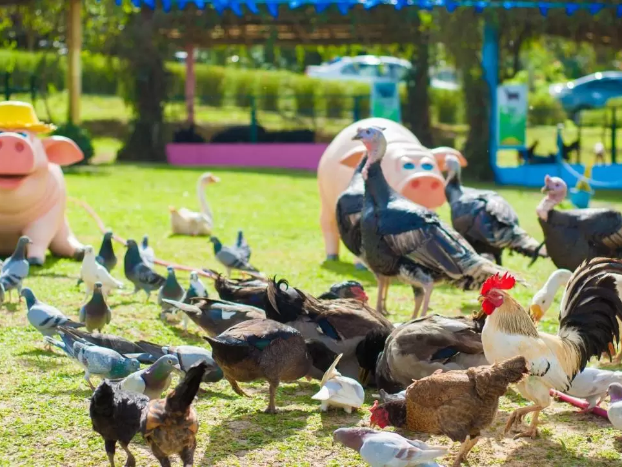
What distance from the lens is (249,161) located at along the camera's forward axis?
874 inches

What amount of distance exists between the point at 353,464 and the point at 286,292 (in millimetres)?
1628

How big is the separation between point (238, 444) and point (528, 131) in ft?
66.3

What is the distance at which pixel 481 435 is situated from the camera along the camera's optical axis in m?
4.70

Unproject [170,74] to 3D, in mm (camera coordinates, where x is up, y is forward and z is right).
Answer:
(3838, 22095, -3408)

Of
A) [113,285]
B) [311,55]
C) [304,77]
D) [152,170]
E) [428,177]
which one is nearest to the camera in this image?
[113,285]

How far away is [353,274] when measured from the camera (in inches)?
372

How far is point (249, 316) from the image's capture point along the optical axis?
5934 mm

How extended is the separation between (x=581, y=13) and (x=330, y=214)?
11.2m

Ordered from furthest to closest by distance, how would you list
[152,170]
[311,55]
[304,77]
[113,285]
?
[311,55] → [304,77] → [152,170] → [113,285]

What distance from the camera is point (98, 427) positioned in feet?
13.9

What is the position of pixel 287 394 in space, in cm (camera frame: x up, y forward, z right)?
(-101, 574, -15)

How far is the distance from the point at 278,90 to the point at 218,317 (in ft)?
77.8

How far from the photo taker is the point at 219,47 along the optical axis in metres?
25.2

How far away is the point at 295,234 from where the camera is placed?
12.1 meters

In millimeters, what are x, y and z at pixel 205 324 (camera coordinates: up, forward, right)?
(-599, 6011, -694)

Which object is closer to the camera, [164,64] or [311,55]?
[164,64]

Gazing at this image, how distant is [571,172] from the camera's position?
58.1 feet

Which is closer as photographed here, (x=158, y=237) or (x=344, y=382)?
(x=344, y=382)

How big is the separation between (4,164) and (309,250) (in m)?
3.65

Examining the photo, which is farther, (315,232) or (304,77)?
(304,77)

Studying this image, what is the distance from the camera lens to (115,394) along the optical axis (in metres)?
4.26

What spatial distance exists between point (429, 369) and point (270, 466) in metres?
1.29
